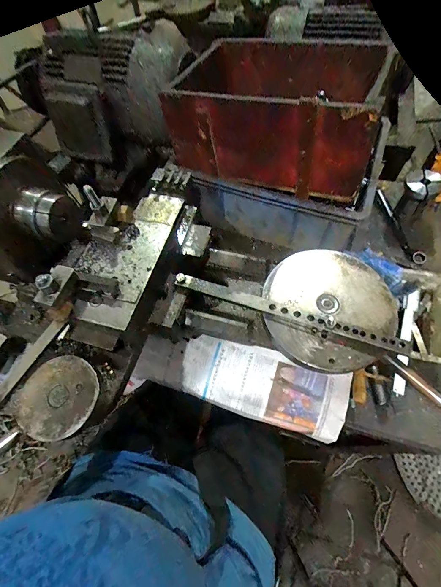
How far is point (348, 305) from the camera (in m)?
0.425
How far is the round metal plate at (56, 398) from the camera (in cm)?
36.8
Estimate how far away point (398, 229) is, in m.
0.648
